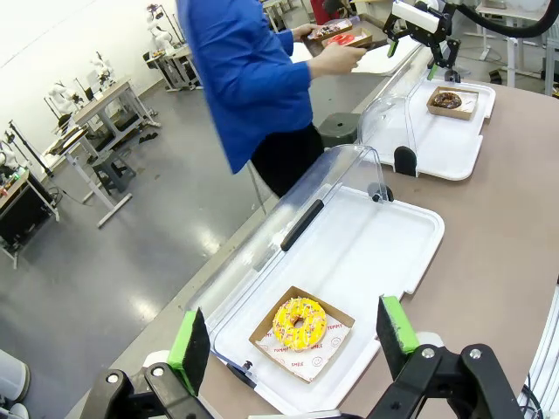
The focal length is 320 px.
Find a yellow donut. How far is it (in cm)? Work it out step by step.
Pixel: (307, 310)
Edge pixels: (281, 342), (319, 304)
Span in the image = √((319 − 281)² + (342 − 304)²) = 54 px
True span ≈ 9.1 cm
Depth = focal length × true span ÷ span in the image = 320 × 9.1 ÷ 54 = 53.9 cm
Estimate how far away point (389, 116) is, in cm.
69.9
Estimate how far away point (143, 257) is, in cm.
232.4
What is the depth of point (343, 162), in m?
0.516
